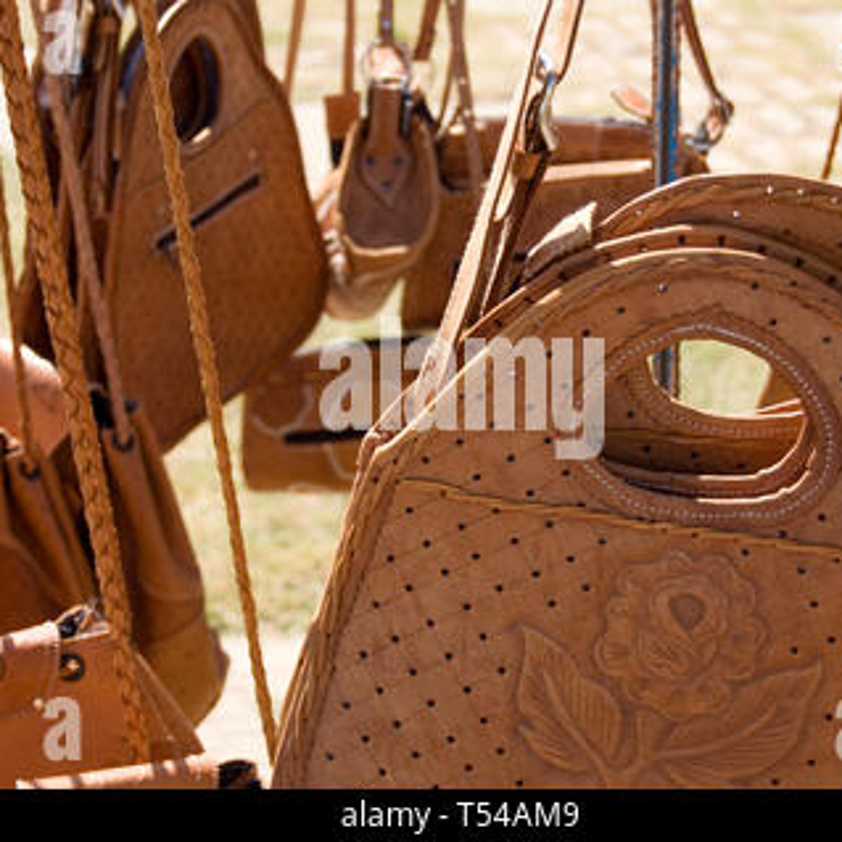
the metal clasp at (547,101) camera distance (meters): 1.17
sensor-to-leather handbag at (56,521) distance (meters): 1.51
distance camera to the hanging strap at (88,254) (meters): 1.46
camera-to-woven leather bag at (302,421) distance (meters): 1.96
measured depth of the point at (479,347) (meters): 1.14
